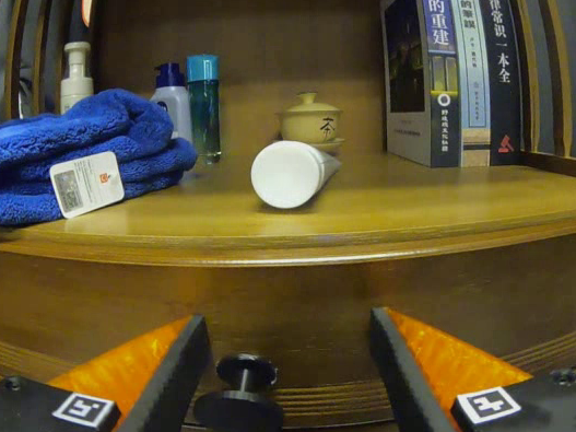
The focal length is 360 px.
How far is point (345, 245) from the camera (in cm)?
15.3
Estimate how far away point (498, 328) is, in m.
0.15
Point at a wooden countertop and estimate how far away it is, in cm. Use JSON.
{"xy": [459, 202], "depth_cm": 19.7}
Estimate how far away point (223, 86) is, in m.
0.53
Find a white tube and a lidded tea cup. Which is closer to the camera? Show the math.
White tube: at (293, 174), depth ≈ 19.6 cm
Lidded tea cup: at (310, 120), depth ≈ 43.1 cm
Comparison: 19.6 < 43.1
Answer: white tube
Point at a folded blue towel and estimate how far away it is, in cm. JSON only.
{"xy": [48, 156], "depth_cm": 18.2}
